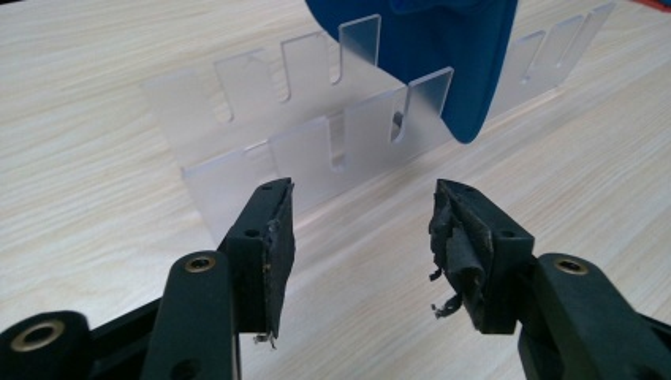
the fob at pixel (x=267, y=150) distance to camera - not in the image
rack pixel - (x=317, y=151)
